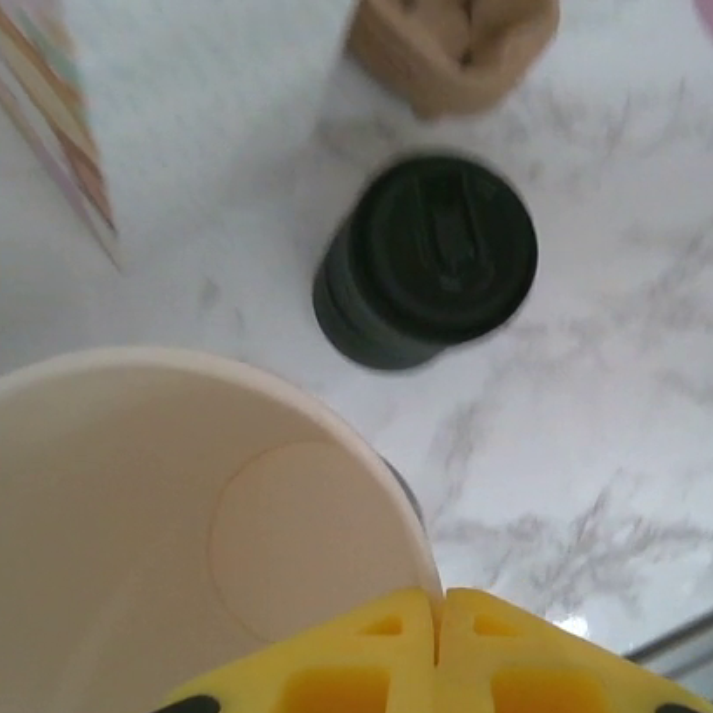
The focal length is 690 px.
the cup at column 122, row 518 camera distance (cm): 14.3
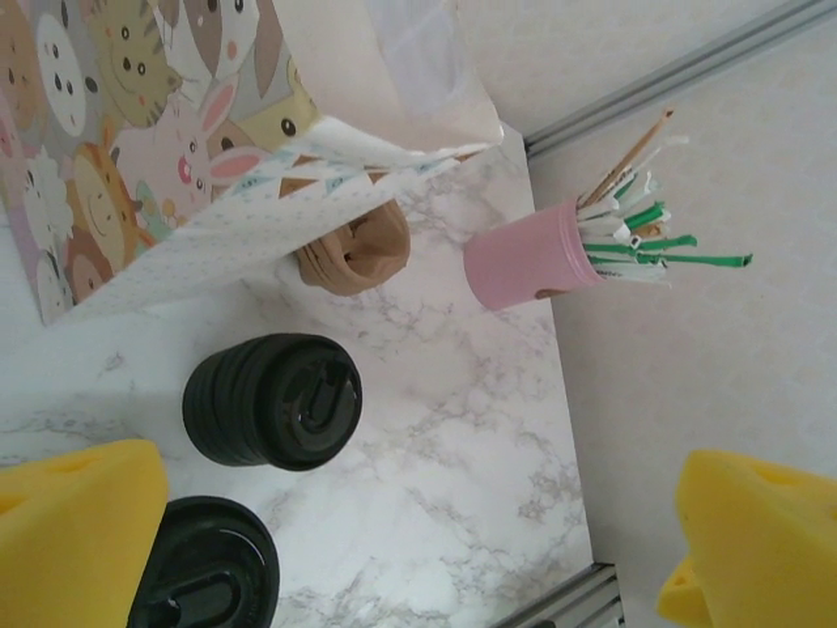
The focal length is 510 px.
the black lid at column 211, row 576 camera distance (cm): 23.1
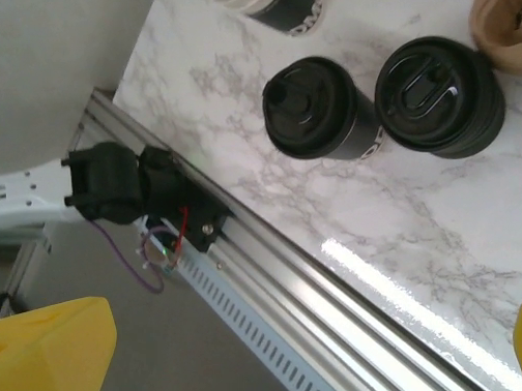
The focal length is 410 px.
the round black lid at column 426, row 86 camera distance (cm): 29.9
